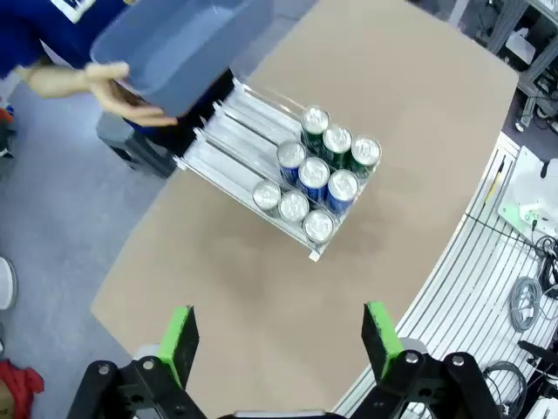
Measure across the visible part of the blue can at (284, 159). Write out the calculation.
Actual span ≈ 4.0 cm
Opposite edges: (277, 157), (299, 165)
Apparent span = √((299 − 277)² + (165 − 157)²) = 23 px
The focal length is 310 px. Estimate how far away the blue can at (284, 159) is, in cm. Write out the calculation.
Depth = focal length × actual span / apparent span = 310 × 4.0 / 23 = 53.9 cm
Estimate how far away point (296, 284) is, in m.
0.633
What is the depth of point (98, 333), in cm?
154.0
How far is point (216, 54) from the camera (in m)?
0.407
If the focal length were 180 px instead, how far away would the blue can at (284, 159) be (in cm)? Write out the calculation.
Depth = focal length × actual span / apparent span = 180 × 4.0 / 23 = 31.3 cm
